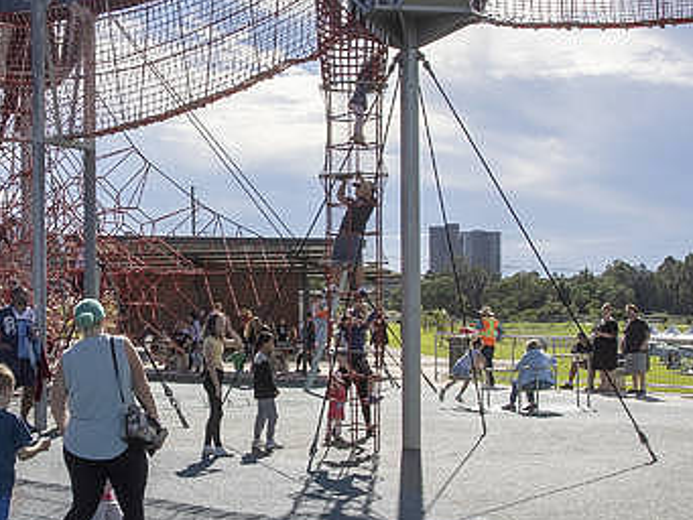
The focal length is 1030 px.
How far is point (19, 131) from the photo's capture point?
19288 mm

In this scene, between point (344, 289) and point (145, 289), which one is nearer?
point (344, 289)

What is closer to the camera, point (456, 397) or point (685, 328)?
point (456, 397)

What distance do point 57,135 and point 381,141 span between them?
17.5 feet

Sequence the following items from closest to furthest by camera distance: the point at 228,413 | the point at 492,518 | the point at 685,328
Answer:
1. the point at 492,518
2. the point at 228,413
3. the point at 685,328

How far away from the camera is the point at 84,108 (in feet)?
51.7

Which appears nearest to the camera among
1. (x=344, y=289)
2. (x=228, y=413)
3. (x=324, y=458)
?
(x=324, y=458)

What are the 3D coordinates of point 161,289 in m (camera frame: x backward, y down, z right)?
(-27.70, 0.80, -5.02)

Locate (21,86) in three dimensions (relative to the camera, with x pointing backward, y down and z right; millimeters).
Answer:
(-18307, -3136, -5866)

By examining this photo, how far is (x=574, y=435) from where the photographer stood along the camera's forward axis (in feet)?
43.9

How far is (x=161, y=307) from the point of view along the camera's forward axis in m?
25.3

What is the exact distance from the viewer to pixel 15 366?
12.2 meters

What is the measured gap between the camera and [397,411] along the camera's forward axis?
16.9 m

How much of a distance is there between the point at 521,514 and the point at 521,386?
8456mm

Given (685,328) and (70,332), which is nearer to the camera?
(70,332)

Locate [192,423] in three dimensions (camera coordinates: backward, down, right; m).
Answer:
(-14.75, 2.36, -2.23)

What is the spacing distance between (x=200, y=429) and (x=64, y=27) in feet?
24.1

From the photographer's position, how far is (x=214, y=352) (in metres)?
11.6

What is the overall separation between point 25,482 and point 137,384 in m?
4.29

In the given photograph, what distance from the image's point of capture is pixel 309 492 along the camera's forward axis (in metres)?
9.38

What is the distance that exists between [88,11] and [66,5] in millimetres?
385

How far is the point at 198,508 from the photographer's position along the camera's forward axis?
8.58 m

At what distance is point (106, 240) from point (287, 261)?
5945mm
